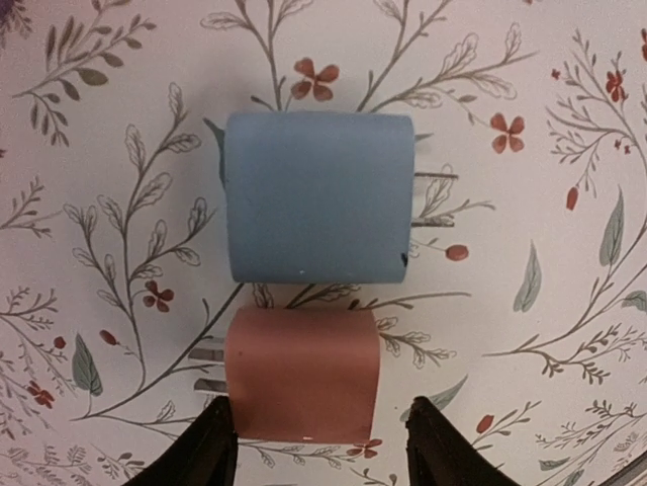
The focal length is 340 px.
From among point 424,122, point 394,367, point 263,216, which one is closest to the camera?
point 263,216

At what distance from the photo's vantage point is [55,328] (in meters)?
0.115

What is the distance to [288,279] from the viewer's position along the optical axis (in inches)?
3.18

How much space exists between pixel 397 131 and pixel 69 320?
5.48 inches

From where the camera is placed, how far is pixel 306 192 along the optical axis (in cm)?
7.3

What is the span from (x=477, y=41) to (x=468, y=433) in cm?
15.4

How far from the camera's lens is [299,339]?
3.46 inches

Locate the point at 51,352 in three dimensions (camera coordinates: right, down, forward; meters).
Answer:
(-0.123, 0.052, 0.118)

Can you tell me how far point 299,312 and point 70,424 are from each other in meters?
0.150

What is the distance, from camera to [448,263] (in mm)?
106

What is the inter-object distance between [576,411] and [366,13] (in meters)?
0.198

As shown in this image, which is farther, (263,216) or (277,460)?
(277,460)

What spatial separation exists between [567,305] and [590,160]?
5.6cm

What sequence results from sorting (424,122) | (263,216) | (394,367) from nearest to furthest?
1. (263,216)
2. (424,122)
3. (394,367)

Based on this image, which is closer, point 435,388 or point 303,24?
point 303,24

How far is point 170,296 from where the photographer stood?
0.359 feet

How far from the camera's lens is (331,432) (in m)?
0.091

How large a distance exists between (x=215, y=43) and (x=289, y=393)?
0.103 m

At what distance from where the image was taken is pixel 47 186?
0.099m

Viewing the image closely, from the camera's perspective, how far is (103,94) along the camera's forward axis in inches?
3.61

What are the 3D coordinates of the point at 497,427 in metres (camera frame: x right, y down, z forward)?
(0.081, 0.086, 0.126)

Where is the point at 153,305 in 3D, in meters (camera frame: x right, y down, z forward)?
(-0.059, 0.024, 0.110)

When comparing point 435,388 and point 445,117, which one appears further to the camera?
point 435,388
